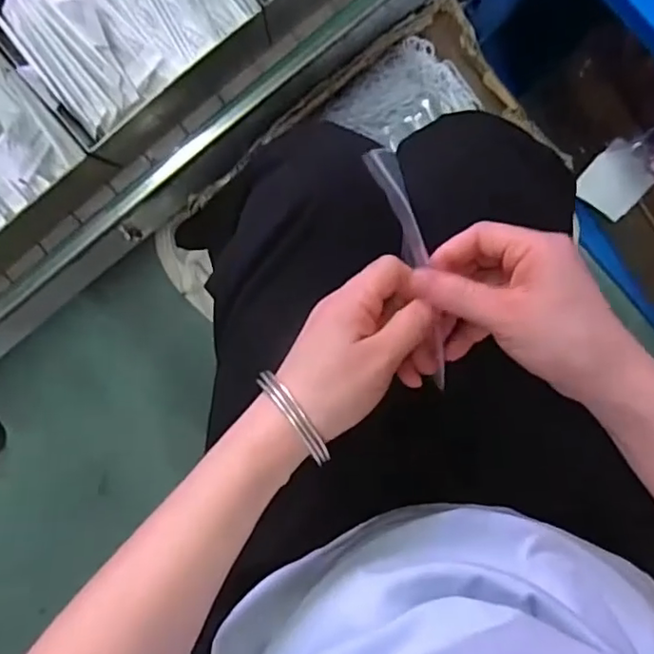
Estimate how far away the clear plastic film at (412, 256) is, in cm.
34.6
